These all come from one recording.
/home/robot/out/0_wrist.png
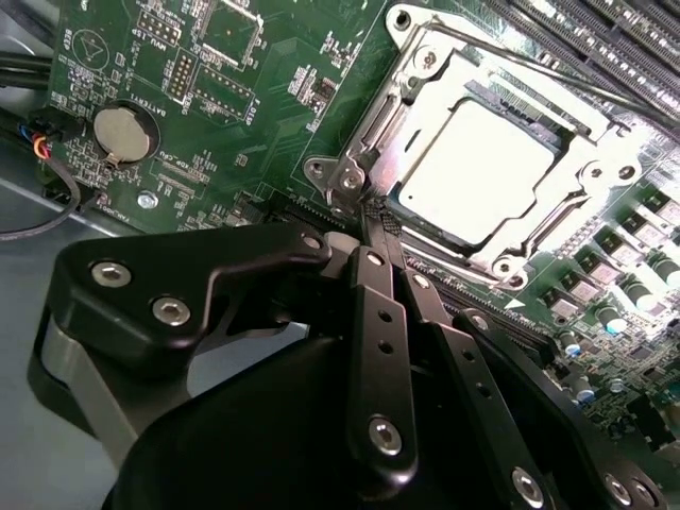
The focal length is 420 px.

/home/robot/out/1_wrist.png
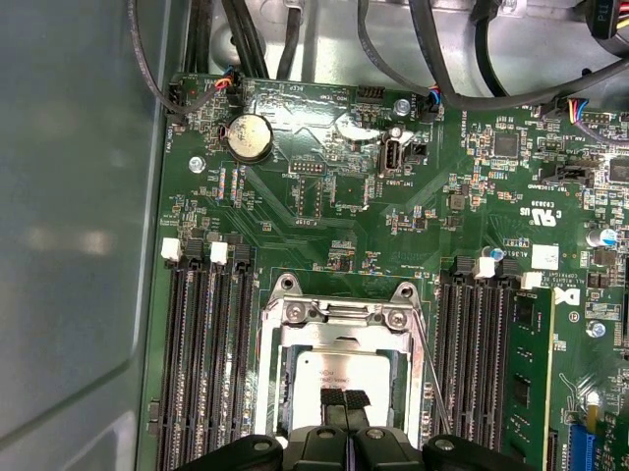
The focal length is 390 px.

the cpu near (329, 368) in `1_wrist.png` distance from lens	17.2 centimetres
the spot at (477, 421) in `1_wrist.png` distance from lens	17.8 centimetres
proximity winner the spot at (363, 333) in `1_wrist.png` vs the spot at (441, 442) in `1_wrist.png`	the spot at (441, 442) in `1_wrist.png`
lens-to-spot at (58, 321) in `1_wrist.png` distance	11.6 centimetres
